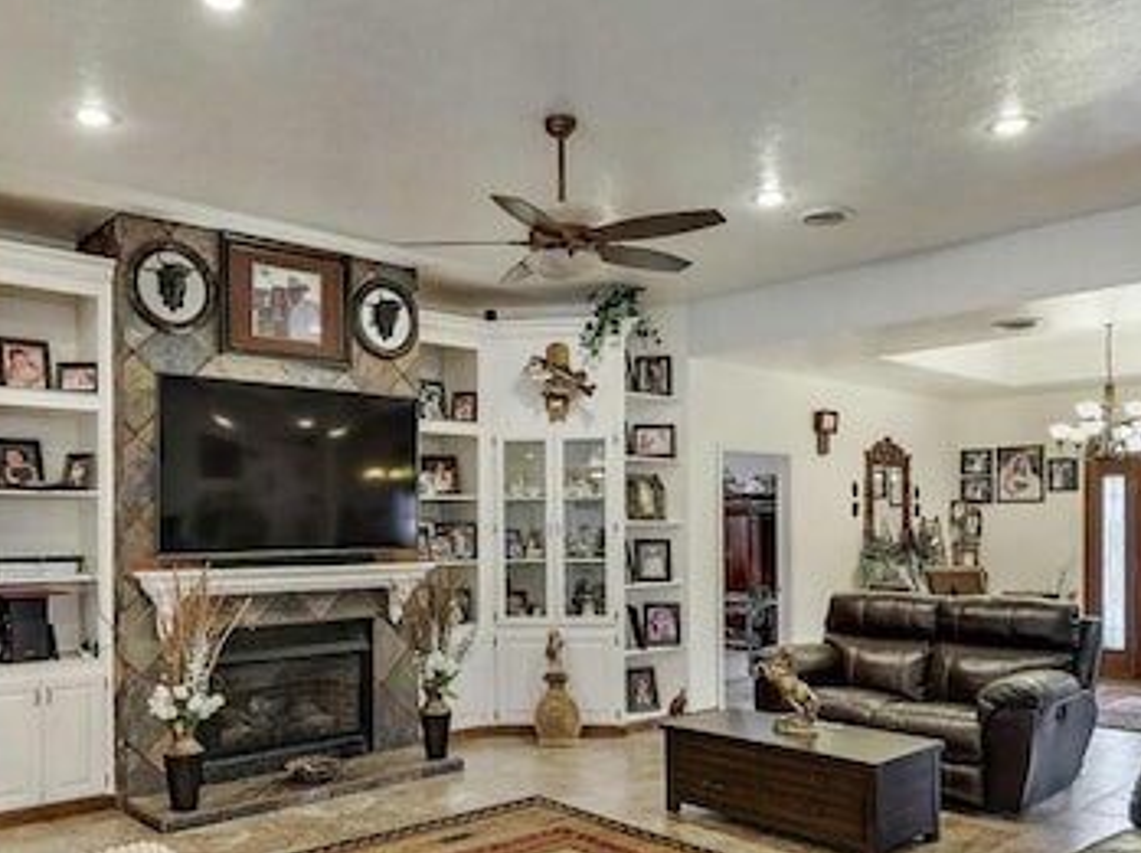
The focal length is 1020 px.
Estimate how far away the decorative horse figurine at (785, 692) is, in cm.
452.3
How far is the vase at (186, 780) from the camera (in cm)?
482.4
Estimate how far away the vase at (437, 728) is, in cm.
583.6
